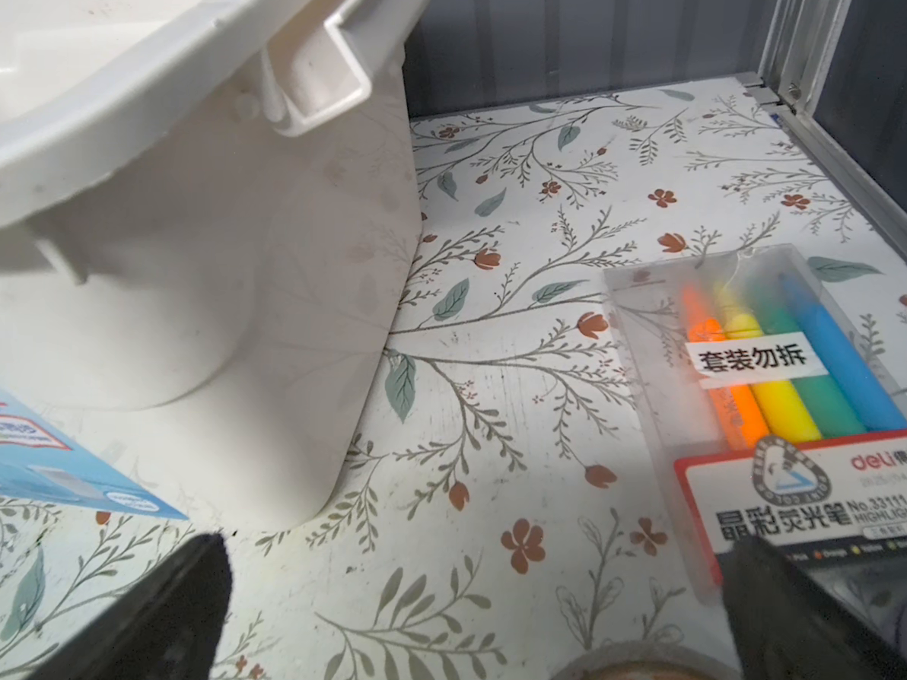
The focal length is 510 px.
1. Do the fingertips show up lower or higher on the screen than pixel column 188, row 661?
Higher.
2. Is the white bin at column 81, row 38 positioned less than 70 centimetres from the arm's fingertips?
Yes.
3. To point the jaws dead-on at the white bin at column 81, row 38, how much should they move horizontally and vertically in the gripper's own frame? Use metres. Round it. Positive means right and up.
(-0.22, 0.07)
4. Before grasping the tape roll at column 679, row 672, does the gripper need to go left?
No.
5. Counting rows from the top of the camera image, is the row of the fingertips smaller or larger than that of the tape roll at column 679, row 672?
Smaller.
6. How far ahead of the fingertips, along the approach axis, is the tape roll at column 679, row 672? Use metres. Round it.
0.02
